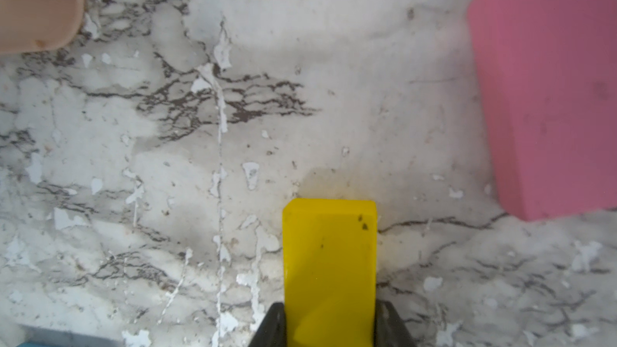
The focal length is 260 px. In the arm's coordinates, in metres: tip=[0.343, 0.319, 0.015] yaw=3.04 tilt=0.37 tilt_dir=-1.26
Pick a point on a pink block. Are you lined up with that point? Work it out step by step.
Pink block: pixel (554, 88)
Where the gripper would land: (326, 320)
Offset right in the image ≈ 0.061 m
Offset up in the image ≈ 0.075 m
Image right, in the arm's axes = (cos(yaw), sin(yaw)) = (cos(3.04), sin(3.04)) = (-0.995, 0.101)
Image up, in the arm's axes = (-sin(yaw), cos(yaw)) = (-0.101, -0.995)
Move = offset right × image right + offset up × image up = 0.061 × (-0.995, 0.101) + 0.075 × (-0.101, -0.995) = (-0.068, -0.068) m
Goal = tip + move = (0.343, 0.319) + (-0.068, -0.068) = (0.275, 0.251) m
Distance to move = √((-0.068)² + (-0.068)²) = 0.096 m
Lined up (within 0.02 m)? 0.096 ≥ 0.02, so no
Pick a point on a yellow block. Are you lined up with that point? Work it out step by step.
Yellow block: pixel (329, 262)
Where the gripper would land: (326, 320)
Offset right in the image ≈ 0.002 m
Offset up in the image ≈ 0.026 m
Image right, in the arm's axes = (cos(yaw), sin(yaw)) = (cos(3.04), sin(3.04)) = (-0.995, 0.101)
Image up, in the arm's axes = (-sin(yaw), cos(yaw)) = (-0.101, -0.995)
Move = offset right × image right + offset up × image up = 0.002 × (-0.995, 0.101) + 0.026 × (-0.101, -0.995) = (-0.005, -0.026) m
Goal = tip + move = (0.343, 0.319) + (-0.005, -0.026) = (0.338, 0.293) m
Distance to move = √((-0.005)² + (-0.026)²) = 0.026 m
Lined up (within 0.02 m)? 0.026 ≥ 0.02, so no
